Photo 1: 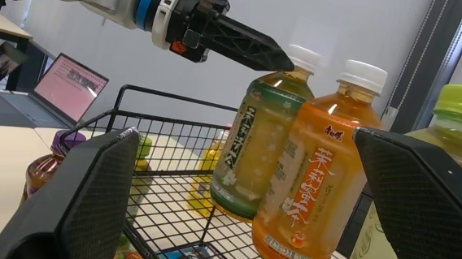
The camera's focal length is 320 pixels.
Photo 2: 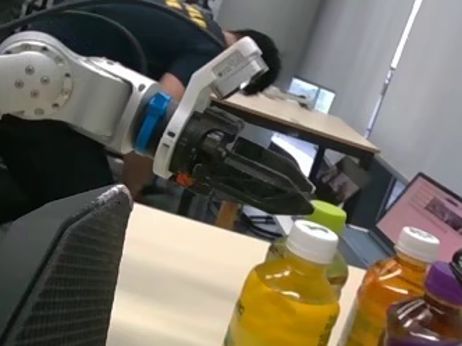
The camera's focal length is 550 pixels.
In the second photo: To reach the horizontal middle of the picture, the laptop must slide left.
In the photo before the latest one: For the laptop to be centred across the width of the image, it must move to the right.
